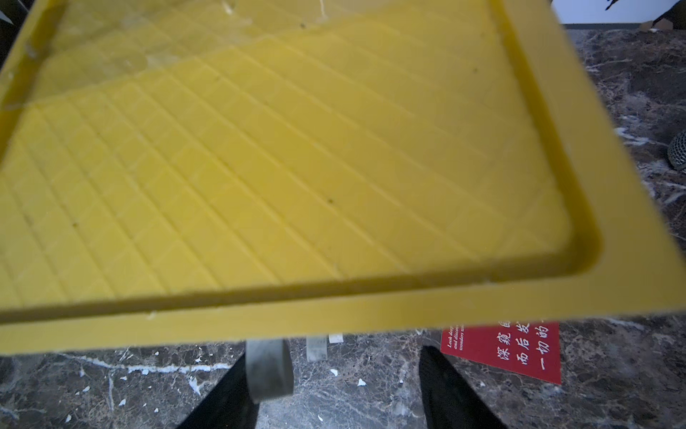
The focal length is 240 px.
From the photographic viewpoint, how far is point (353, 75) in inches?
3.27

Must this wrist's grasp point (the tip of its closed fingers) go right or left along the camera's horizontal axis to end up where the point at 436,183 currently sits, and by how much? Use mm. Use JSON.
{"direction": "right", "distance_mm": 28}

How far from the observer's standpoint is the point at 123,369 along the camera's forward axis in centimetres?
27.8

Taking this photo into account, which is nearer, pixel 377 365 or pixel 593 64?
pixel 377 365

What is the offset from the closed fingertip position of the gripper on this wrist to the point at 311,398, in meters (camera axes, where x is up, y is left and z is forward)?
(-0.115, 0.028, 0.144)

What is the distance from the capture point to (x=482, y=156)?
0.228ft

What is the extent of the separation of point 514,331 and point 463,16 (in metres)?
0.253

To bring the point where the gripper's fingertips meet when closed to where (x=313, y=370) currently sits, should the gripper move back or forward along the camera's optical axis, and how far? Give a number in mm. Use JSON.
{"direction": "forward", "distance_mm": 152}

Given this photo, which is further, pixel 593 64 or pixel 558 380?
pixel 593 64

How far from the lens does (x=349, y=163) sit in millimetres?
75

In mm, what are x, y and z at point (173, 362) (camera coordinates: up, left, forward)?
(-149, 187, 272)

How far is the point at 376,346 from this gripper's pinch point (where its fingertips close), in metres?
0.169

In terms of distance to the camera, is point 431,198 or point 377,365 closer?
point 431,198

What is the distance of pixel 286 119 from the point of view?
0.272ft

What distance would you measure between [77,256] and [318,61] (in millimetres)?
107

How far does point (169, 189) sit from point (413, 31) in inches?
3.93

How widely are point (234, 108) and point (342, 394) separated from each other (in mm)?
251

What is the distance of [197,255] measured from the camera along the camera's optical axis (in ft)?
0.247

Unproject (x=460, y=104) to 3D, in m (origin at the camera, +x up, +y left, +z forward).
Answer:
(0.034, -0.038, 0.075)

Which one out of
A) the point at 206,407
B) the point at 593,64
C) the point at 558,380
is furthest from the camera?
the point at 593,64

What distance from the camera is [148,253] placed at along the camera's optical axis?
3.11 inches

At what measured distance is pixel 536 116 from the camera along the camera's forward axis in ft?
0.224

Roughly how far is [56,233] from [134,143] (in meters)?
0.041

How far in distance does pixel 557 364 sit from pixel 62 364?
0.543 meters

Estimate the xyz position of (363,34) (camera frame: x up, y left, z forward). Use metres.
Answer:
(0.062, -0.009, 0.087)

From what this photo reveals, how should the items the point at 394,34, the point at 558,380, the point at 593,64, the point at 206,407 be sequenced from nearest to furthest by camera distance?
the point at 206,407 < the point at 394,34 < the point at 558,380 < the point at 593,64

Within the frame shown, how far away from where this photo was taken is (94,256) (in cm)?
8.3
